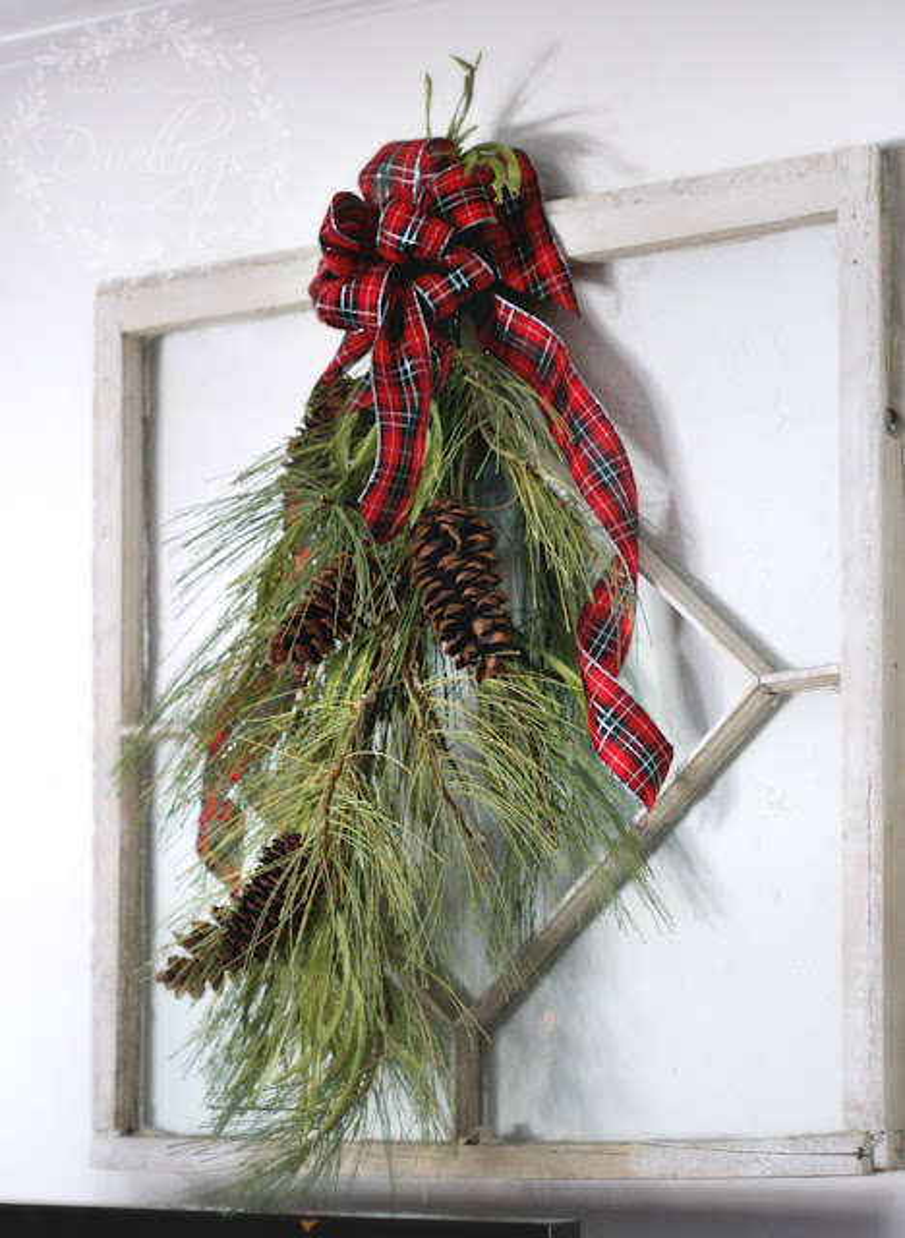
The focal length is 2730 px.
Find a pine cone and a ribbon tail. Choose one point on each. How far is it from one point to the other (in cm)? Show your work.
Pine cone: pixel (463, 587), depth ≈ 176.8 cm
Ribbon tail: pixel (621, 529), depth ≈ 179.5 cm
Gap across the image ≈ 11.1 cm
Depth gap = 179.5 - 176.8 = 2.7 cm
Distance = sqrt(gap across the image^2 + depth gap^2) = sqrt(11.1^2 + 2.7^2) = 11.4 cm
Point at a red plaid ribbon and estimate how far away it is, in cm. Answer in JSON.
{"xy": [405, 335], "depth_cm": 184.0}
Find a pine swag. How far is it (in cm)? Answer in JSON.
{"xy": [407, 666], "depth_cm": 181.4}
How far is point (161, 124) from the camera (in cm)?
205.8
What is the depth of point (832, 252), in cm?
179.2
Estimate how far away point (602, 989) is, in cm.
181.1
